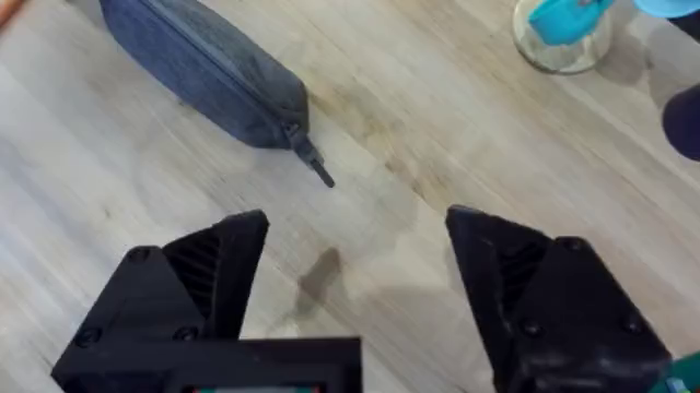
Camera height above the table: 0.373m
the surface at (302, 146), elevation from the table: 0.032m
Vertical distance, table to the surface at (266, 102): 0.065m
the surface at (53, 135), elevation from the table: 0.000m
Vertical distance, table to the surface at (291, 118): 0.040m
